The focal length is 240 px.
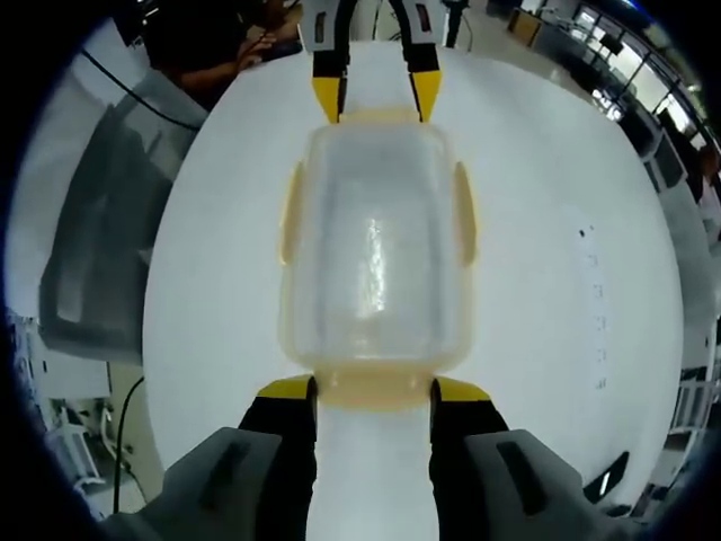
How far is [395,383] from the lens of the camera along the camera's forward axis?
117 mm

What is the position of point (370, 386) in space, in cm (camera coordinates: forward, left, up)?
(11.7, 0.0, -5.9)

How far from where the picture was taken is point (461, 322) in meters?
0.203

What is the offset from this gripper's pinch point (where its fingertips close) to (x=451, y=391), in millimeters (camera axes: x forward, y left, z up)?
(-38, -23, 5)

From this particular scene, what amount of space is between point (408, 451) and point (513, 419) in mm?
111

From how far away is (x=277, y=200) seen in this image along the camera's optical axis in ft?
0.769

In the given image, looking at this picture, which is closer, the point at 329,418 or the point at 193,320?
the point at 329,418

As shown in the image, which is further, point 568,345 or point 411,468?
point 568,345

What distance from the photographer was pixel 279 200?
9.22 inches

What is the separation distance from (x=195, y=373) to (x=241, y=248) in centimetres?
14.7

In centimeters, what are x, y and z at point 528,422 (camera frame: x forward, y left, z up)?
(17.5, -16.7, -15.6)

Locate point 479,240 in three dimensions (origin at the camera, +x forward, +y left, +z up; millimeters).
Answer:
(222, -109, 34)

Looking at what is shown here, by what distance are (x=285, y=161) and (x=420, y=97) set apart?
0.582 feet

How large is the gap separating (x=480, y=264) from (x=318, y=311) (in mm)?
158

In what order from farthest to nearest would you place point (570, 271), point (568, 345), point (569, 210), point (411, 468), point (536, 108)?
point (536, 108)
point (569, 210)
point (570, 271)
point (568, 345)
point (411, 468)

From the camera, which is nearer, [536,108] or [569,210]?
[569,210]

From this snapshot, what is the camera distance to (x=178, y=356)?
192mm

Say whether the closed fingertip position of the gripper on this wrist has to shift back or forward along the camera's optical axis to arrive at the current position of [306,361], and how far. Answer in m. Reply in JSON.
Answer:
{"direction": "forward", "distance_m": 0.065}

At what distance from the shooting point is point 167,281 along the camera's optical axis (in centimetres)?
21.3

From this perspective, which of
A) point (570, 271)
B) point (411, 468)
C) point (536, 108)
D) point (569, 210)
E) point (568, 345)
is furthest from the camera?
point (536, 108)

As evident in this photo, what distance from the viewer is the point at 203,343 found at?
0.646 feet

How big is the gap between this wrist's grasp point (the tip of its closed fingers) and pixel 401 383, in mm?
12

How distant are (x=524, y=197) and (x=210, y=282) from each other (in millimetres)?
373

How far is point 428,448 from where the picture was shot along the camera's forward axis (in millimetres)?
174

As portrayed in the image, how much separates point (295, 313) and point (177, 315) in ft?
0.508

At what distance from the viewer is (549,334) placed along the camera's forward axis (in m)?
0.197

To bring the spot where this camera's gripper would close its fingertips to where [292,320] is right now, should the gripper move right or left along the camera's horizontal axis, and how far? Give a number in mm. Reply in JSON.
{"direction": "left", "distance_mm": 81}
